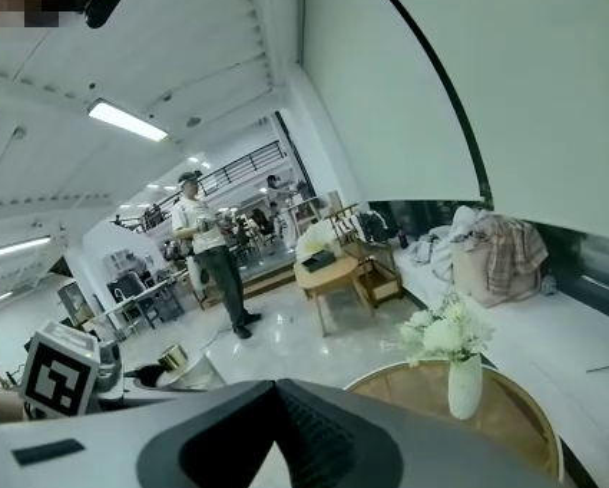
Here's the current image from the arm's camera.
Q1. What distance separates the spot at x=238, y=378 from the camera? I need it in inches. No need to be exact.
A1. 59

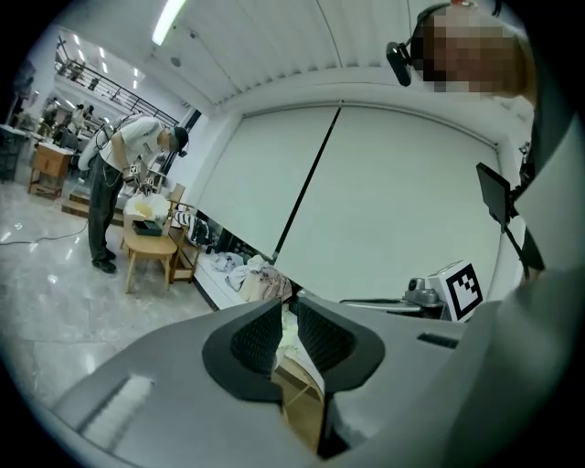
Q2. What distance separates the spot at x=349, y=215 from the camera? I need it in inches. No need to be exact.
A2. 40

